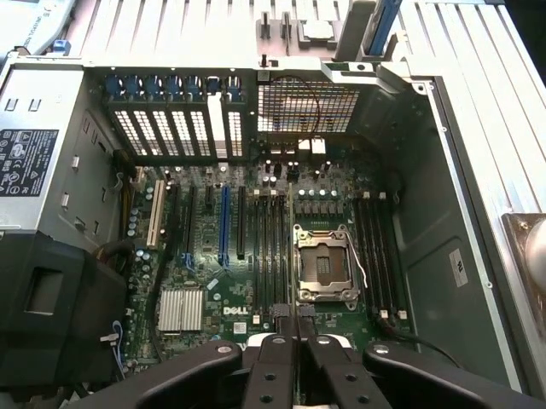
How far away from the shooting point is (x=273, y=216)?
0.416 meters

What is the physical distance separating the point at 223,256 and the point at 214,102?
0.169 m

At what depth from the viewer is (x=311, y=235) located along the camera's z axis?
0.405m

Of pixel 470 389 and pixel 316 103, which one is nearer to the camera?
pixel 470 389

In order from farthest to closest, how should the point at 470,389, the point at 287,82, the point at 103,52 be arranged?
the point at 103,52, the point at 287,82, the point at 470,389

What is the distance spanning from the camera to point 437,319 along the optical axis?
32.0 centimetres

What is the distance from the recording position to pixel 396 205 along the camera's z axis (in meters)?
0.420

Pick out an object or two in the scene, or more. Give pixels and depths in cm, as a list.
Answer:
- motherboard (213,280): 38.1 cm
- bare processor socket (323,265): 39.2 cm

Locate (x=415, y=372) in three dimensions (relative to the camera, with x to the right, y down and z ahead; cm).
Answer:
(3.8, 4.3, 8.8)

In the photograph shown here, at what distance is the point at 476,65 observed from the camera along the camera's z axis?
1.897 feet

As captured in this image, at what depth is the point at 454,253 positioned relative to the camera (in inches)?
11.52

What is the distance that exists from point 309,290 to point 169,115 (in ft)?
0.818

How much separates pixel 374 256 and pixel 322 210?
83mm

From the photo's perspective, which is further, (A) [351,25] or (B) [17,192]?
(A) [351,25]

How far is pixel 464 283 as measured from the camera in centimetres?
27.6

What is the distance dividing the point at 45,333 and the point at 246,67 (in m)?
0.274

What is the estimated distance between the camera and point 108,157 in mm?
369

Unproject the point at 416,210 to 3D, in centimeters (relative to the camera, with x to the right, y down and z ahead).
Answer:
(15.9, 0.2, 36.7)
